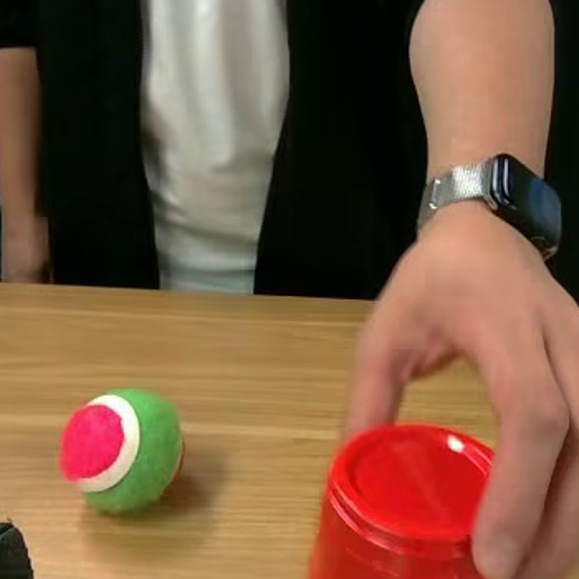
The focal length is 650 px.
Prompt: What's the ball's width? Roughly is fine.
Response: Roughly 62 millimeters.

